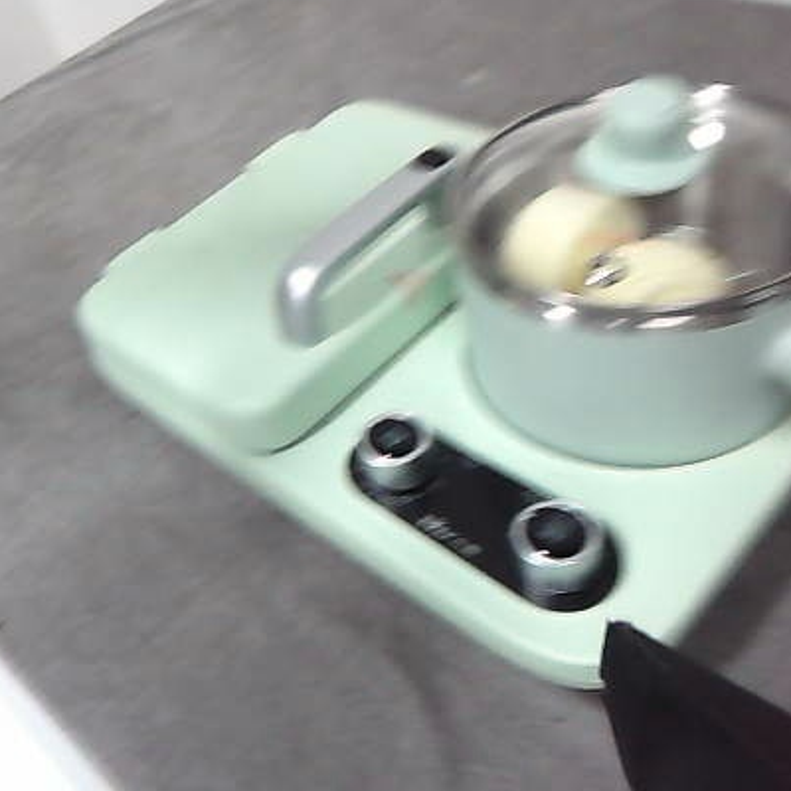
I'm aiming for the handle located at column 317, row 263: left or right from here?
right
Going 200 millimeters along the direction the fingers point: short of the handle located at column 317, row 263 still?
yes
